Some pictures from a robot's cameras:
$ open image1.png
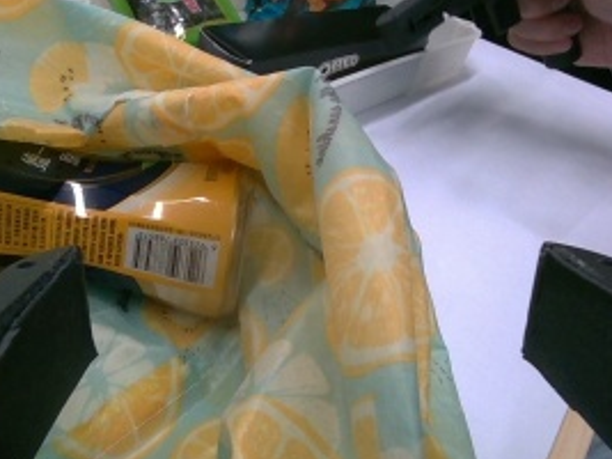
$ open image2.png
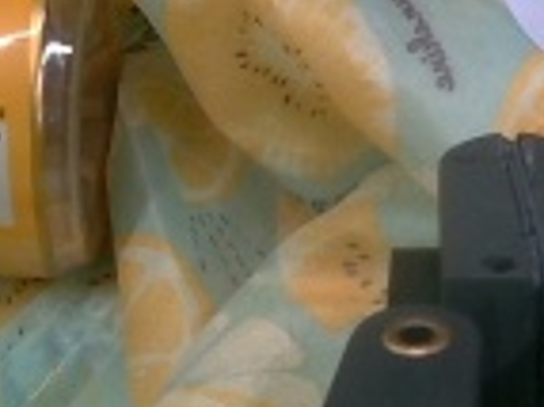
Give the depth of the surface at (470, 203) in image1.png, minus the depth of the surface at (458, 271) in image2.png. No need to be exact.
248 millimetres.
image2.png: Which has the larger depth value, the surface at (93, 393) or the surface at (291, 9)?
The surface at (93, 393).
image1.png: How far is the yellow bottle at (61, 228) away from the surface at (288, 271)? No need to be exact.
85 millimetres.
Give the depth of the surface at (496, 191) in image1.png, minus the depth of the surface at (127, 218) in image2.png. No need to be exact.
188 millimetres.
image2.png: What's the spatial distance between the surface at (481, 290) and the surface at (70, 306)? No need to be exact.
104 millimetres.
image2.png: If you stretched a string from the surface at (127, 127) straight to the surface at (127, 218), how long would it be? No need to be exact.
16 millimetres.
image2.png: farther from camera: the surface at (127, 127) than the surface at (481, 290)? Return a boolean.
True
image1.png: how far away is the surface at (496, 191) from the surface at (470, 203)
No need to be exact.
28 millimetres.
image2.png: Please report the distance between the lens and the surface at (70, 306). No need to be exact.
164 millimetres.
